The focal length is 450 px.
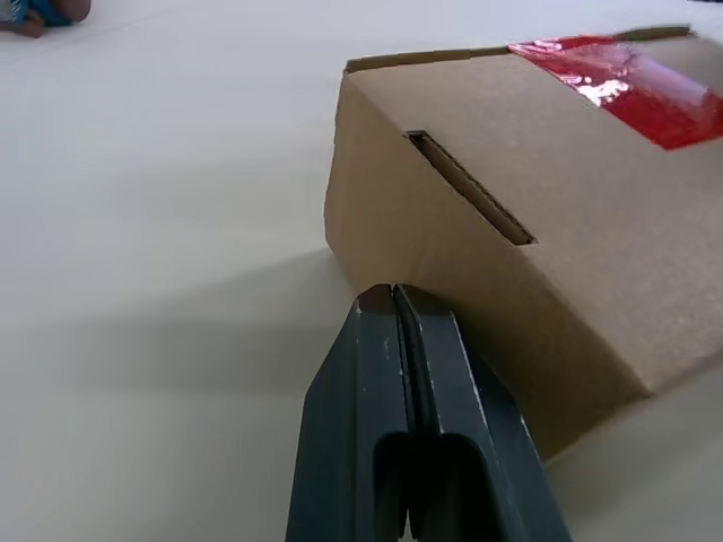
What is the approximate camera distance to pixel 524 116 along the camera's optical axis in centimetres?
10.1

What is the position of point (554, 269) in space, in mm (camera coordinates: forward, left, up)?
(69, -30, 0)

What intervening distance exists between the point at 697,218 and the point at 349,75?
0.08 metres

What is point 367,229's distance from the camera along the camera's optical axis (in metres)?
0.11

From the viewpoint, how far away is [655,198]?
0.290 feet

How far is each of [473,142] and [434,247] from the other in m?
0.02

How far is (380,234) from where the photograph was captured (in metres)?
0.11

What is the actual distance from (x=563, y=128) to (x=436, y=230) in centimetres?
4.2

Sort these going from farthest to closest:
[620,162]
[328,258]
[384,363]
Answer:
[328,258] > [620,162] > [384,363]

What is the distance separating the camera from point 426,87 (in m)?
0.10

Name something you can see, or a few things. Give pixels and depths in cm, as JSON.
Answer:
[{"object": "red tape", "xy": [633, 85], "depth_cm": 11.9}]

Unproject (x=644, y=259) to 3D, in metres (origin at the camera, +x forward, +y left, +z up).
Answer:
(0.075, -0.048, 0.002)

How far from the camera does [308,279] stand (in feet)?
0.42

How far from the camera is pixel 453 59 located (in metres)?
0.12

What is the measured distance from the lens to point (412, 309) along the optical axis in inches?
3.17

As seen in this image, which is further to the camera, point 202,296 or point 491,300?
point 202,296

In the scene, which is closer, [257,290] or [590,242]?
[590,242]
